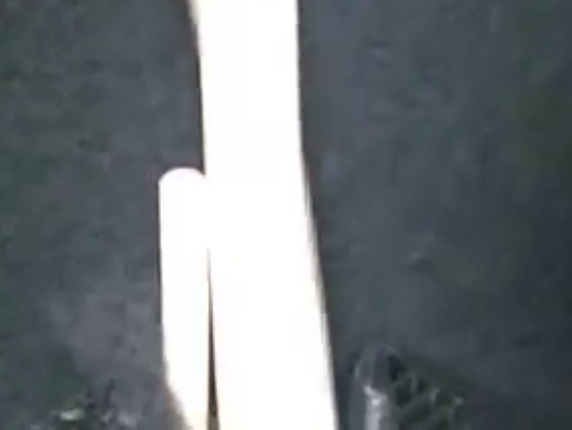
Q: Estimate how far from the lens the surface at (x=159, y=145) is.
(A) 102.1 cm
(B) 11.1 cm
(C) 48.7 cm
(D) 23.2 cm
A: B
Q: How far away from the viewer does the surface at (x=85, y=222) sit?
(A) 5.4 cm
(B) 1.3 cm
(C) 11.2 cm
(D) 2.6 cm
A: C
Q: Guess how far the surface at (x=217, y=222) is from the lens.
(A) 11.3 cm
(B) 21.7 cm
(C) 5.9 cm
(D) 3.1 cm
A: A
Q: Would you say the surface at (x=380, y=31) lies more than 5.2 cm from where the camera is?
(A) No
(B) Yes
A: B
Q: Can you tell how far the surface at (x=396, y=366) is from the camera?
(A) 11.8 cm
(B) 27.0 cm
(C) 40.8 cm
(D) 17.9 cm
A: A
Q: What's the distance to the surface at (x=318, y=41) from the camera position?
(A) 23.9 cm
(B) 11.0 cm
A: B
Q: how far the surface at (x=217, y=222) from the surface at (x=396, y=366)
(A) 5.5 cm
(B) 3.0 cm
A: B
